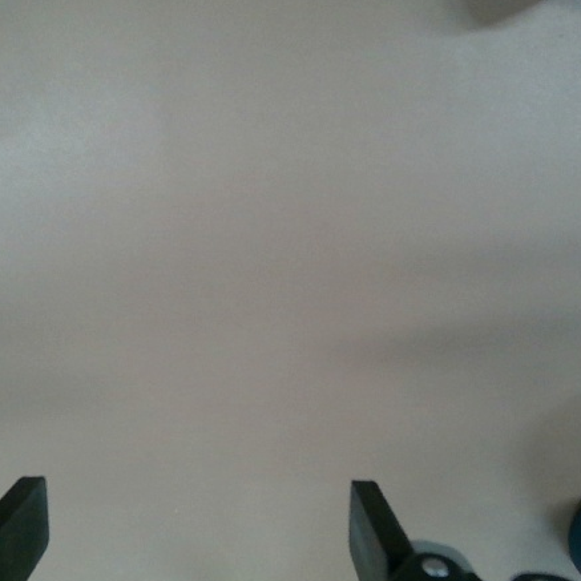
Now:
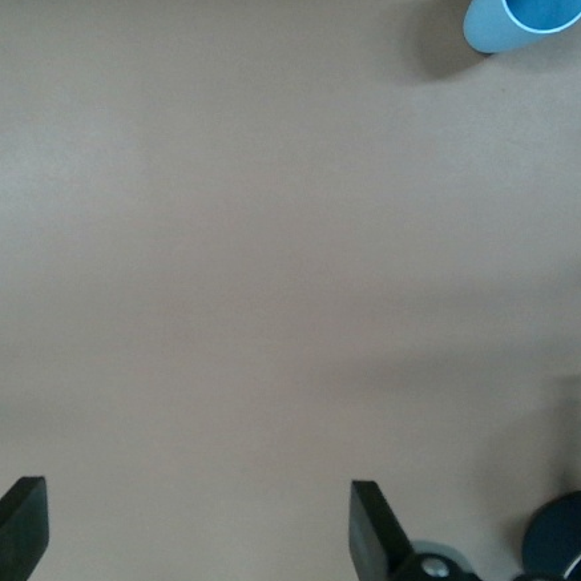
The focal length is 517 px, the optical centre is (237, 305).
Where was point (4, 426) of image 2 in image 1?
[29, 409]
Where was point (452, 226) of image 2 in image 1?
[499, 193]
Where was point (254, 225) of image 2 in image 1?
[282, 196]
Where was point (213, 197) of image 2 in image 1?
[237, 167]
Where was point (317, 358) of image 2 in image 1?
[350, 337]
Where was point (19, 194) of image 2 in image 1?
[33, 170]
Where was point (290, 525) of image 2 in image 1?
[322, 509]
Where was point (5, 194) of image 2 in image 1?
[19, 170]
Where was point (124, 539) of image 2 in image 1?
[152, 521]
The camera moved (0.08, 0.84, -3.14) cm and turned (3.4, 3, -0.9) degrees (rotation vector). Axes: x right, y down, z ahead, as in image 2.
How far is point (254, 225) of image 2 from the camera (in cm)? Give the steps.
Same point in image 1: (282, 196)
Lens distortion: small
Corrected for the turn = (282, 196) rotated by (-3.4, -3, 0.9) degrees = (256, 228)
Disparity in y = 228 - 225 = 3 px, too small to triangulate
Estimated depth ≈ 55.7 cm
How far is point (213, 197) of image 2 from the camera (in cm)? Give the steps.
Same point in image 1: (237, 167)
Lens distortion: small
Corrected for the turn = (237, 167) rotated by (-3.4, -3, 0.9) degrees = (212, 199)
Disparity in y = 199 - 197 = 2 px, too small to triangulate
Estimated depth ≈ 55.1 cm
